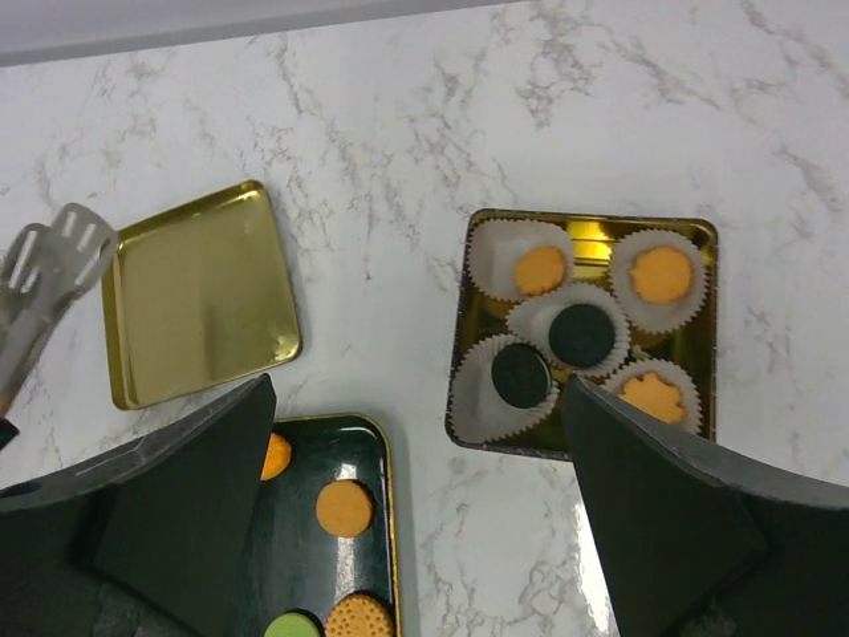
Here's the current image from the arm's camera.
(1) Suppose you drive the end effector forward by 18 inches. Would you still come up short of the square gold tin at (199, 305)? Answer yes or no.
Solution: No
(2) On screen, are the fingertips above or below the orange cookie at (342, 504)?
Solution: Above
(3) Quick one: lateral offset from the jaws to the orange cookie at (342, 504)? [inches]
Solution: 2.2 to the left
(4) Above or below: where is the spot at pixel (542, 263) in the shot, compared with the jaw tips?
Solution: Above
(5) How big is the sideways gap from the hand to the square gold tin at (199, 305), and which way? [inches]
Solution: 7.8 to the left
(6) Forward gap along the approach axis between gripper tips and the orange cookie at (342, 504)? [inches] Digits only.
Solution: 2.6
